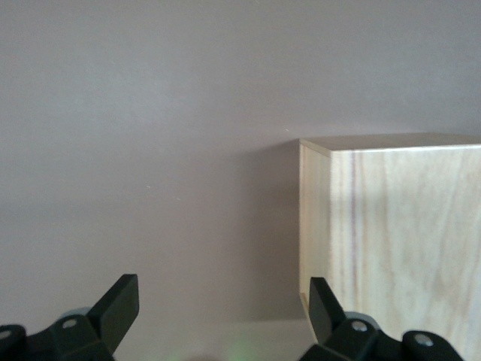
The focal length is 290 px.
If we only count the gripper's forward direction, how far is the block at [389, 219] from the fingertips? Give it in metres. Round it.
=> Approximately 0.23 metres.
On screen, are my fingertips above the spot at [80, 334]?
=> Yes.
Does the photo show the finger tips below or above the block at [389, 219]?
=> In the photo, the finger tips are below the block at [389, 219].
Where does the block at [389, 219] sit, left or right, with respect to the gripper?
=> The answer is right.
